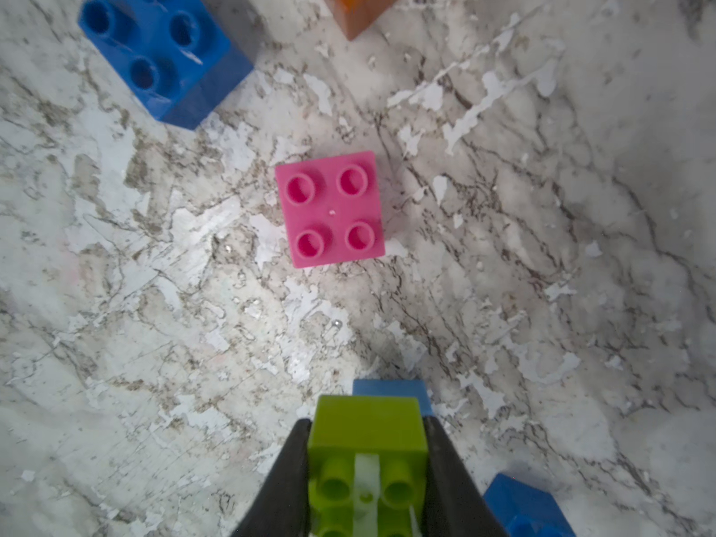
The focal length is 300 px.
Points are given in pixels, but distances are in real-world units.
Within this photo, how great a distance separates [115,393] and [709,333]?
0.259 metres

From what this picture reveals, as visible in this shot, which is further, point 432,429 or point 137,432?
point 137,432

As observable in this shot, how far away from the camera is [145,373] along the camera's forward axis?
0.440 feet

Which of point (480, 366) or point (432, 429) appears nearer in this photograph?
point (432, 429)

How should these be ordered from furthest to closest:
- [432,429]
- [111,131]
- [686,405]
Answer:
[686,405]
[111,131]
[432,429]

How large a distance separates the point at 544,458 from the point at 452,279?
0.097 meters

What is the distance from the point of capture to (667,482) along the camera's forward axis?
0.145m

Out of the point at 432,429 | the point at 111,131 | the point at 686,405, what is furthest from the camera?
the point at 686,405

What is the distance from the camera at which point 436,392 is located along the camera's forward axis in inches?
5.30

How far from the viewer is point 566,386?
133 mm

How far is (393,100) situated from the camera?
4.15 inches

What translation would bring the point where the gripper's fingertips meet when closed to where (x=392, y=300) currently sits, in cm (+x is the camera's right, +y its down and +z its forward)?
(1.3, -3.8, 2.9)

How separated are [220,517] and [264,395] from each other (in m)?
0.074

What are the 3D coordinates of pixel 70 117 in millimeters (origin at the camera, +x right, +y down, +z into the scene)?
(-103, -51, 108)

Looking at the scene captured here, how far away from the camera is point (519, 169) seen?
0.362 feet

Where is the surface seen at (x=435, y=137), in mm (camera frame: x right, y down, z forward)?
(28, -44, 108)

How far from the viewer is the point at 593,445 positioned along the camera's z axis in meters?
0.140

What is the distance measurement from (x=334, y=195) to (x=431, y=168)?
0.131 feet

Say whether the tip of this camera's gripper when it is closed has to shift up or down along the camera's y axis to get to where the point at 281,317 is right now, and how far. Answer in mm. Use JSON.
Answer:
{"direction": "up", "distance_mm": 31}

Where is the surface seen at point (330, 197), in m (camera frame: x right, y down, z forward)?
(-0.008, -0.021, 0.095)

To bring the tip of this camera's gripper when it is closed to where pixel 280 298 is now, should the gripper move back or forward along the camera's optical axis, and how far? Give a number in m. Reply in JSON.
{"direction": "forward", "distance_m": 0.029}

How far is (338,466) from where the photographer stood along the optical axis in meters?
0.072

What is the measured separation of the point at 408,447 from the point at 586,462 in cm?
12.7

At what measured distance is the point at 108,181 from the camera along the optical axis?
11.4 cm

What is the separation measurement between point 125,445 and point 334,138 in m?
0.163

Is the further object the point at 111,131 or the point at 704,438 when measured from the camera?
the point at 704,438

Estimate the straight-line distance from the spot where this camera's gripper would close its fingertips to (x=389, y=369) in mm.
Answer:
40
